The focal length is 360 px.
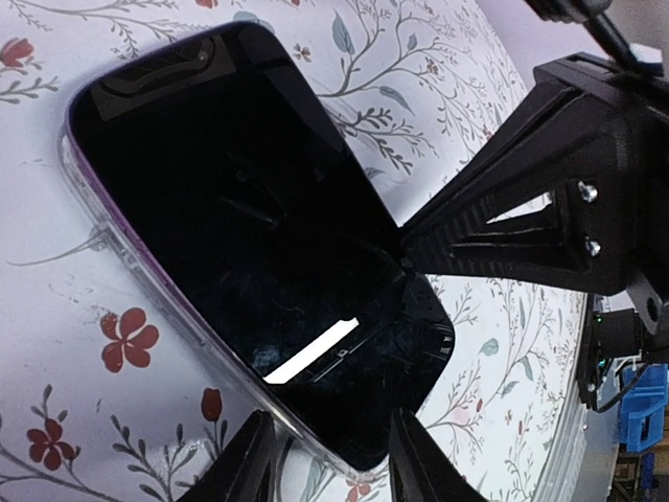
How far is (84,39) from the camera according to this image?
82 millimetres

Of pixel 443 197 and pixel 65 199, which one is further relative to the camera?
pixel 443 197

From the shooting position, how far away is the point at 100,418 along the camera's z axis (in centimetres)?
6.9

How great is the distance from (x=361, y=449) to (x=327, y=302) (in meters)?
0.051

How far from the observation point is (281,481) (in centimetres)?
9.5

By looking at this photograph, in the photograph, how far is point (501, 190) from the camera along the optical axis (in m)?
0.093

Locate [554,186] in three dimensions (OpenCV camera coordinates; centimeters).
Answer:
(6.1, -1.6, 8.4)

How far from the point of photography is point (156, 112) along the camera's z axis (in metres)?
0.081

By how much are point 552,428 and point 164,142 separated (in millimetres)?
344

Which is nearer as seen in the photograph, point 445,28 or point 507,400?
point 507,400

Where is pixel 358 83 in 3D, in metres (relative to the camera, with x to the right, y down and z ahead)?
(0.013, -0.080, 0.162)

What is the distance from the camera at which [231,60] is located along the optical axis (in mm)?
96

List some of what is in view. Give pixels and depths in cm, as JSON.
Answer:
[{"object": "phone", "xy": [240, 230], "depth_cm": 9.1}]

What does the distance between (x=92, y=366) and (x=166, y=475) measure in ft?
0.115

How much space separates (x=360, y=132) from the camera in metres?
0.154

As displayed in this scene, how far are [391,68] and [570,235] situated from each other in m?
0.136

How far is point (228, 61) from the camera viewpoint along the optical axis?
0.095m

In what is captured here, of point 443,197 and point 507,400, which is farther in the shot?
point 507,400
